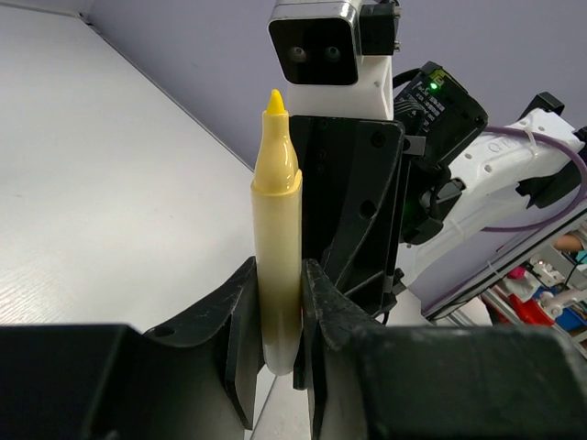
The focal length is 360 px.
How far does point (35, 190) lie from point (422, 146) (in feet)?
1.353

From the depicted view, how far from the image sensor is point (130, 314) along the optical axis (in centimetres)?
36.9

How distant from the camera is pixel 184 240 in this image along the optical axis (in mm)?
495

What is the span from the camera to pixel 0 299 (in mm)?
302

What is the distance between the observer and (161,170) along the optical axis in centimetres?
56.7

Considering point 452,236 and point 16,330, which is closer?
point 16,330

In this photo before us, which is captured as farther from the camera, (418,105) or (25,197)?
(25,197)

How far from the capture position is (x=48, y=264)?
34.8cm

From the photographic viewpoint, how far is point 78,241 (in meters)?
0.387

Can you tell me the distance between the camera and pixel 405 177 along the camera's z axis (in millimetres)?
201

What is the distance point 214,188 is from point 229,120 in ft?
0.788

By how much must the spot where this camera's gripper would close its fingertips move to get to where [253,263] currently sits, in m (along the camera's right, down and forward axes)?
(-0.009, -0.002, -0.020)

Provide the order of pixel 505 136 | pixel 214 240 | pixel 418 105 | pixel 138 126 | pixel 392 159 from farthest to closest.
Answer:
pixel 138 126
pixel 214 240
pixel 505 136
pixel 418 105
pixel 392 159

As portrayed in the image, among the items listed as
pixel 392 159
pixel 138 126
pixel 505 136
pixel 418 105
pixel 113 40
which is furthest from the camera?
pixel 113 40

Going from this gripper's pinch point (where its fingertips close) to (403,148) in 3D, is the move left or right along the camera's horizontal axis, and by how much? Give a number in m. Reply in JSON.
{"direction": "right", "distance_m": 0.062}

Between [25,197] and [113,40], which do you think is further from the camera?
[113,40]

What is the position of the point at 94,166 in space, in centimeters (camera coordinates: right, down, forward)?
(-27.1, -7.9, 47.9)

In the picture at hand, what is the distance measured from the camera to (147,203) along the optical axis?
496mm

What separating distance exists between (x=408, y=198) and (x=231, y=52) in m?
0.612

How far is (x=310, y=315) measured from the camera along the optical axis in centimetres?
8.6

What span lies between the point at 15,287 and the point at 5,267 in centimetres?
2.3

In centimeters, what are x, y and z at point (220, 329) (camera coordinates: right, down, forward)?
(-1.6, 2.2, 7.4)

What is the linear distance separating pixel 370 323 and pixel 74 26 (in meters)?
0.874

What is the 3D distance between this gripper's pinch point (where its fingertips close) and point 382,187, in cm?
5.9

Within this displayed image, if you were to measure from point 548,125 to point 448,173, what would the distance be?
0.181 meters

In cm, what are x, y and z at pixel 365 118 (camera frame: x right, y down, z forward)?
(3.7, -5.7, 19.2)

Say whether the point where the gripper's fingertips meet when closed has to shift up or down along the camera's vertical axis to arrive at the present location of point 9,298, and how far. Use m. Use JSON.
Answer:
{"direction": "down", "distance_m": 0.047}
